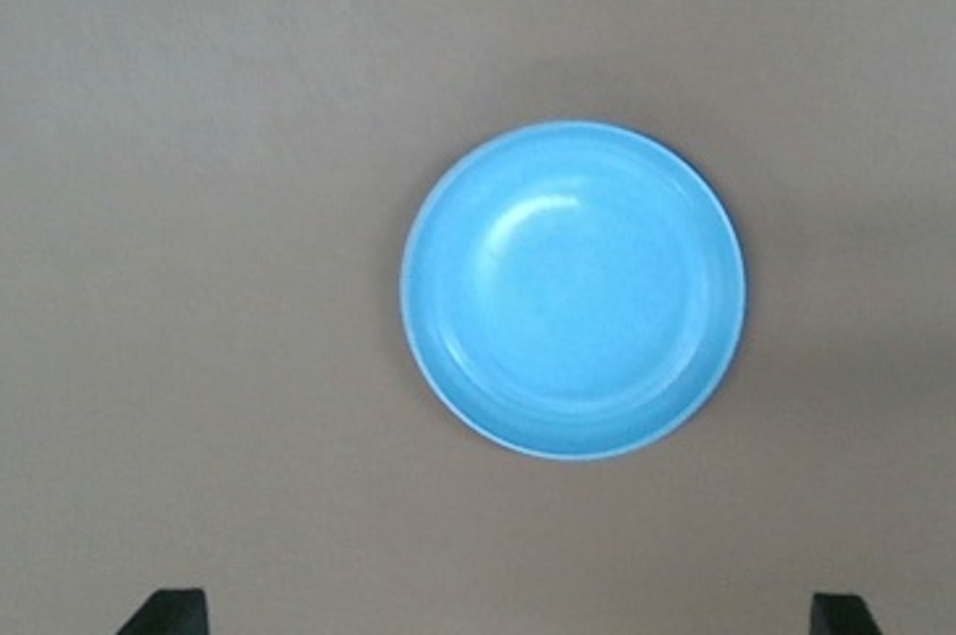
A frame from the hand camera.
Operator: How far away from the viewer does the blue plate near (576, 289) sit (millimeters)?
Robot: Its depth is about 615 millimetres.
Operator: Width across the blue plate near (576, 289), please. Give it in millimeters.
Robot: Around 202 millimetres, I'd say.
